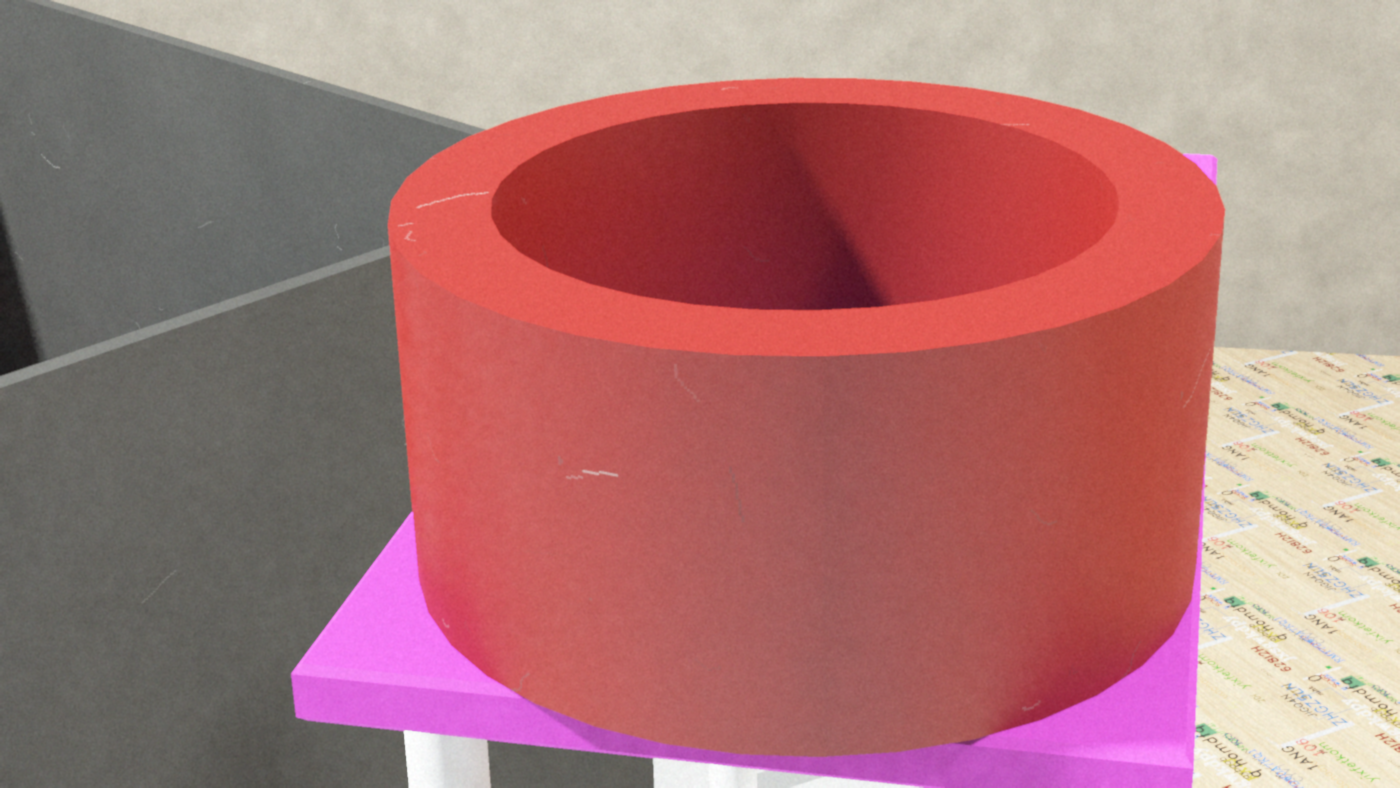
(1) Looking at this photo, what's the depth of pixel (x=209, y=628)?
1) 0.563 m
2) 0.293 m
Solution: 1) 0.563 m
(2) Report the depth value at pixel (x=1382, y=115).
1) 5.400 m
2) 1.511 m
3) 2.857 m
4) 10.208 m
Solution: 3) 2.857 m
(3) Need depth of pixel (x=660, y=547) from the camera.
1) 0.505 m
2) 2.357 m
3) 1.091 m
4) 0.234 m
Solution: 4) 0.234 m
(4) Give me the depth of pixel (x=1216, y=779).
1) 0.955 m
2) 0.437 m
3) 2.085 m
Solution: 3) 2.085 m
